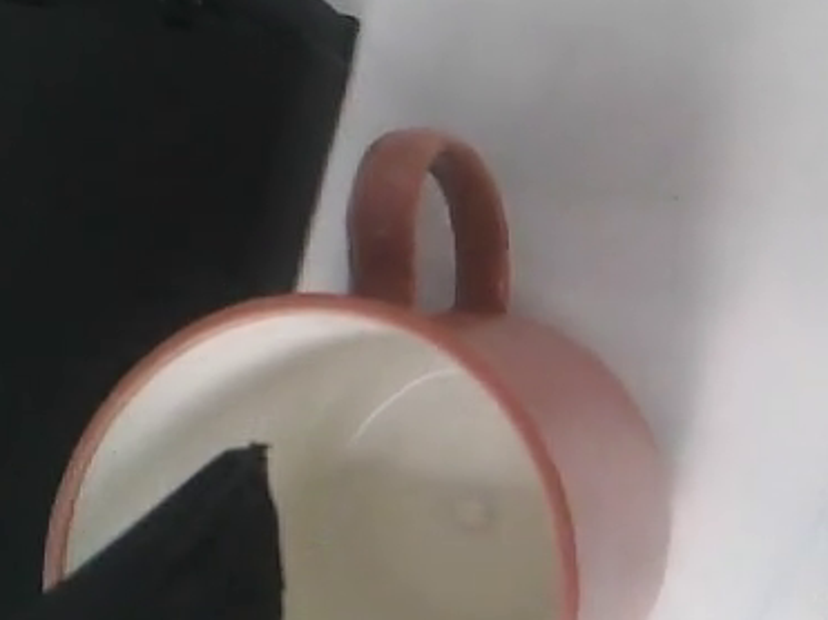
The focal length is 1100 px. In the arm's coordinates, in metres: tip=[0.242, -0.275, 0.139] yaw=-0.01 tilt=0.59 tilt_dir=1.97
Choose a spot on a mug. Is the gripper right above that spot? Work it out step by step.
Mug: pixel (603, 465)
Spot straight below the gripper: (697, 480)
Gap right in the picture ≈ -0.008 m
Gap up in the picture ≈ 0.004 m
Picture right, in the arm's axes = (cos(yaw), sin(yaw)) = (cos(-0.01), sin(-0.01)) = (1.000, -0.010)
Picture up, in the arm's axes = (-sin(yaw), cos(yaw)) = (0.010, 1.000)
Move = gap right * picture right + gap up * picture up = -0.008 * (1.000, -0.010) + 0.004 * (0.010, 1.000) = (-0.008, 0.004) m
New position = tip + move = (0.242, -0.275) + (-0.008, 0.004) = (0.234, -0.271) m
Length of the move = sqrt((-0.008)^2 + 0.004^2) = 0.009 m
Lined up (within 0.02 m)? 0.009 < 0.02, so yes
